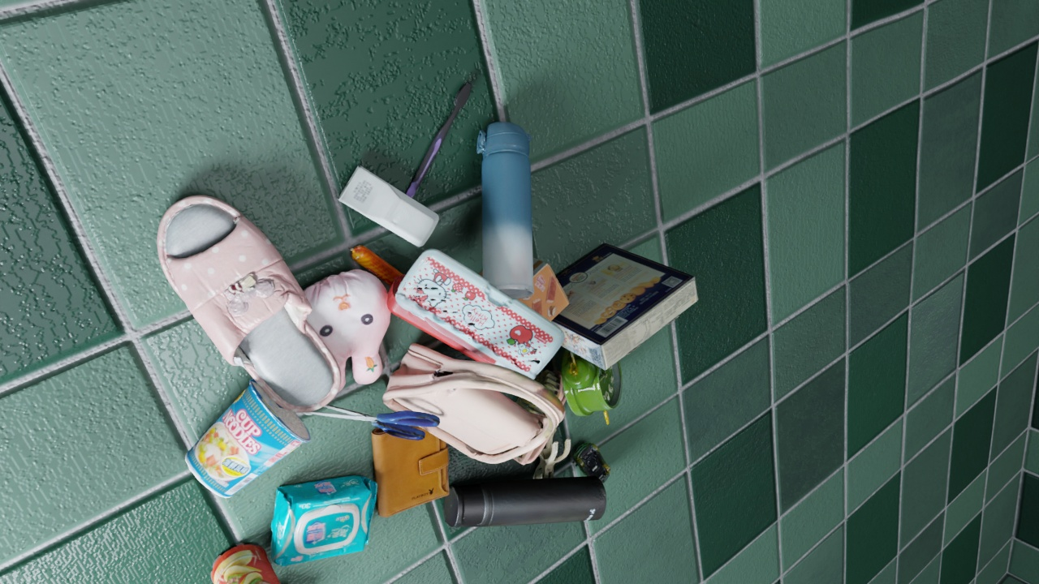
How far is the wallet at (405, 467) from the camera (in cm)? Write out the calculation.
Edge pixels: (380, 429), (380, 516)
Actual size parallel to the image plane ≈ 12.0 cm
Size in the image = 516 - 429 = 87 px
Focal length ≈ 740 px
Distance = focal length * actual size / size in the image = 740 * 12.0 / 87 = 102.1 cm
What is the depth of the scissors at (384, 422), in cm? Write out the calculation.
Edge pixels: (301, 414), (439, 421)
Actual size parallel to the image plane ≈ 17.2 cm
Size in the image = sqrt((439 - 301)^2 + (421 - 414)^2) = 138 px
Distance = focal length * actual size / size in the image = 740 * 17.2 / 138 = 92.2 cm
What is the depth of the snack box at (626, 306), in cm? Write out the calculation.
Edge pixels: (570, 351), (681, 271)
Actual size parallel to the image plane ≈ 19.2 cm
Size in the image = sqrt((681 - 570)^2 + (351 - 271)^2) = 137 px
Distance = focal length * actual size / size in the image = 740 * 19.2 / 137 = 103.7 cm
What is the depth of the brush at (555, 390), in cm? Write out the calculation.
Edge pixels: (553, 369), (520, 464)
Actual size parallel to the image plane ≈ 15.0 cm
Size in the image = sqrt((553 - 520)^2 + (464 - 369)^2) = 101 px
Distance = focal length * actual size / size in the image = 740 * 15.0 / 101 = 109.9 cm
